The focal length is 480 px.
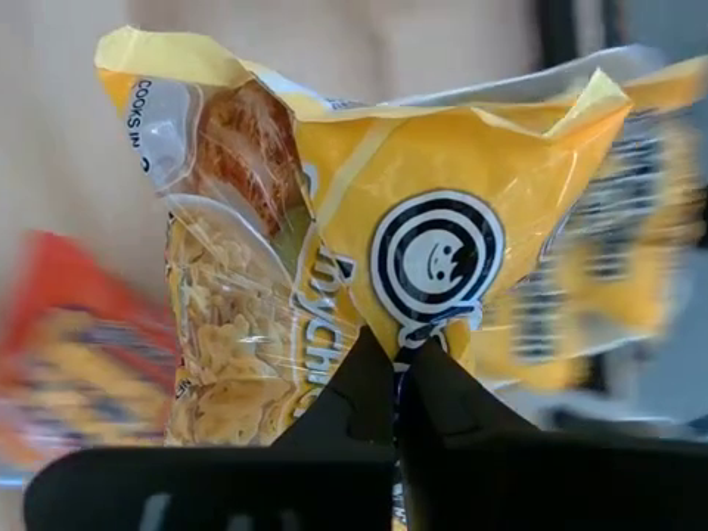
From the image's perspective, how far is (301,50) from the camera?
0.834ft

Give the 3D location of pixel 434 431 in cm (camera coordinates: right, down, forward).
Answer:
(1.1, 2.3, 6.5)

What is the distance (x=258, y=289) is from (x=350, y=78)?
0.182m

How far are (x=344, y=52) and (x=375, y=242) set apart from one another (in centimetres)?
20.7

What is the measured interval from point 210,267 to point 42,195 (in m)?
0.165

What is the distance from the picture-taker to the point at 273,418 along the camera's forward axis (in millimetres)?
118

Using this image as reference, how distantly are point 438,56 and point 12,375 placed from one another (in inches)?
10.56

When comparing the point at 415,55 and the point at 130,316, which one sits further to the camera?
the point at 415,55

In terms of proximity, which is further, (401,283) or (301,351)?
(301,351)

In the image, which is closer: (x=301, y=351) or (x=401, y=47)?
(x=301, y=351)

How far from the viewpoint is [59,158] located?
0.232 m

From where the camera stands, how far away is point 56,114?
229 mm

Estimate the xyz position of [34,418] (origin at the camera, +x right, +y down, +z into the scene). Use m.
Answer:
(-0.142, 0.068, 0.205)

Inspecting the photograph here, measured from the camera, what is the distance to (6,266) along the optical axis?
0.761 ft

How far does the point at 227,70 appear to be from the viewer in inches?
4.25

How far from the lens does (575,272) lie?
231 mm

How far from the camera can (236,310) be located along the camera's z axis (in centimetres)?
12.3

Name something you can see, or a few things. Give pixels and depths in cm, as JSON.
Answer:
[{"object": "yellow noodle packet", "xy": [344, 235], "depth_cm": 8.7}]
